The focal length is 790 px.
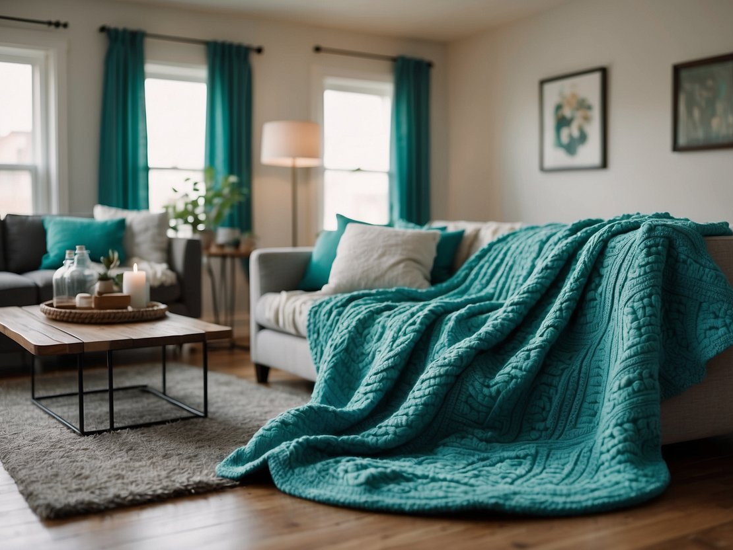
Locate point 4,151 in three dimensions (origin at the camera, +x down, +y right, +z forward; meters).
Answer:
(-0.79, -2.31, 5.00)

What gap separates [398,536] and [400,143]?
15.7 ft

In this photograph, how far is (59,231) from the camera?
4.46 meters

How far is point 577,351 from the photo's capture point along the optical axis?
7.80 ft

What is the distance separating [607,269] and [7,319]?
225 centimetres

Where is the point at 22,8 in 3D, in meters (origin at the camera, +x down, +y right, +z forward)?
(-1.66, -2.14, 4.88)

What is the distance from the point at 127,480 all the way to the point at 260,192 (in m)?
3.79

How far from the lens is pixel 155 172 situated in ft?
17.9

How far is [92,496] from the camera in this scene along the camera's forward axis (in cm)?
203

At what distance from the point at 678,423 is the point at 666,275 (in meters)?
0.45

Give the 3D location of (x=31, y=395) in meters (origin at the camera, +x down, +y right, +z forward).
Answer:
(0.51, -1.43, 3.33)

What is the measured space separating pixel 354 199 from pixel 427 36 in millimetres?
1440

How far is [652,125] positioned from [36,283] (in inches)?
146

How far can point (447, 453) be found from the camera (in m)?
2.24

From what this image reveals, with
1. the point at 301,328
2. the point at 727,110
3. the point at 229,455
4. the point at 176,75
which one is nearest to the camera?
the point at 229,455

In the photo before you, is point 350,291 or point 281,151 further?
point 281,151

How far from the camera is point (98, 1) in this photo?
5.13 metres

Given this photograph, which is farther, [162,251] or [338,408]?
[162,251]

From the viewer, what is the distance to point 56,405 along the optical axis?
10.5 feet

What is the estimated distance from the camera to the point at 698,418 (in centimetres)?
243

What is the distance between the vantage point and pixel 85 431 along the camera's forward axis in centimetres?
275

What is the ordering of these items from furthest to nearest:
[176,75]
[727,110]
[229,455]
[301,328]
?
[176,75]
[727,110]
[301,328]
[229,455]

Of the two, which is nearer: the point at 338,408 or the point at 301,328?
the point at 338,408
